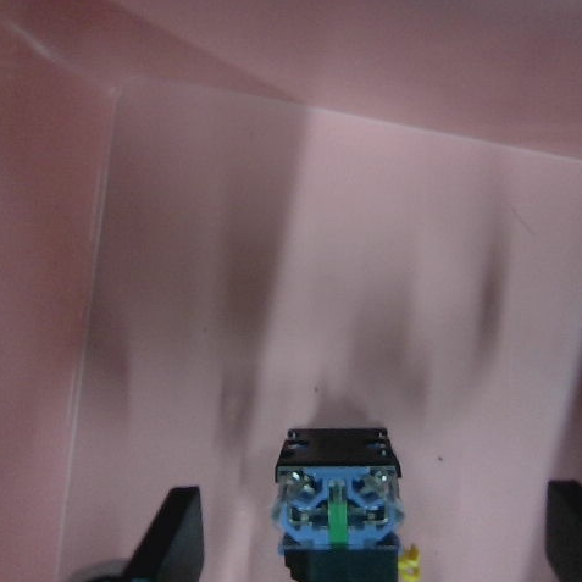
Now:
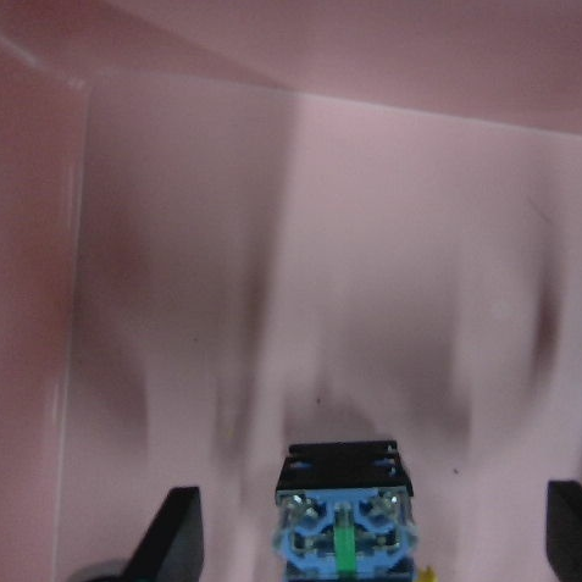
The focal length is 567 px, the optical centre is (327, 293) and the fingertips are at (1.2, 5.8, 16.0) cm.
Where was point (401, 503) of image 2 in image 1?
[390, 482]
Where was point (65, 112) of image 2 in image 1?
[94, 116]
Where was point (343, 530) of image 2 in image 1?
[337, 505]
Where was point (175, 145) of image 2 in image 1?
[194, 152]
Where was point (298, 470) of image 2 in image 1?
[296, 450]
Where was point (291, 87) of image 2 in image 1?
[303, 101]
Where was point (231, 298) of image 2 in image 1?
[239, 293]
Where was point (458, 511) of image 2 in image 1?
[440, 496]
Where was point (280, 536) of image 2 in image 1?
[278, 508]
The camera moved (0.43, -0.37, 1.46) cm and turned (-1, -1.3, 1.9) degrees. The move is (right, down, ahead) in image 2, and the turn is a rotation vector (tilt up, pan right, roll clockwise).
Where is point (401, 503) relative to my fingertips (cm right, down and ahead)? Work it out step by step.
In image 1: (390, 482)
Lens distortion: small
Without the rotation = (390, 482) rotated by (1, 1.3, -1.9) degrees = (409, 469)
Disparity in y = 469 - 503 = -34 px
Pixels from centre = 469 - 293 = 176 px
Depth = (focal length * move down - pixels from centre * move ahead) / disparity = (567 * (-0.37) - 176 * 1.46) / (-34) = (-209.79 - 256.96) / (-34) = -466.75 / (-34) = 13.7 cm
Right of the camera = (x - centre x) * depth / focal length = (401 - 327) * 13.7 / 567 = 1.8 cm
Down from the camera = (y - centre y) * depth / focal length = (503 - 293) * 13.7 / 567 = 5.1 cm
Offset = (right, down, depth) - fingertips = (1.8, 5.1, 13.7) - (1.2, 5.8, 16.0) = (0.6, -0.7, -2.3) cm
Between the fingers? yes
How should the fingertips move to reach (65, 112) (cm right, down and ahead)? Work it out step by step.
In image 1: (94, 116)
Lens distortion: small
Without the rotation = (94, 116) rotated by (1, 1.3, -1.9) degrees = (102, 114)
Disparity in x = 102 - 65 = 37 px
Pixels from centre = 102 - 327 = -225 px
Depth = (focal length * move right - pixels from centre * move ahead) / disparity = (567 * 0.43 - (-225) * 1.46) / 37 = (243.81 - (-328.5)) / 37 = 572.31 / 37 = 15.5 cm
Right of the camera = (x - centre x) * depth / focal length = (65 - 327) * 15.5 / 567 = -7.2 cm
Down from the camera = (y - centre y) * depth / focal length = (112 - 293) * 15.5 / 567 = -4.9 cm
Offset = (right, down, depth) - fingertips = (-7.2, -4.9, 15.5) - (1.2, 5.8, 16.0) = (-8.4, -10.7, -0.5) cm
Between the fingers? no
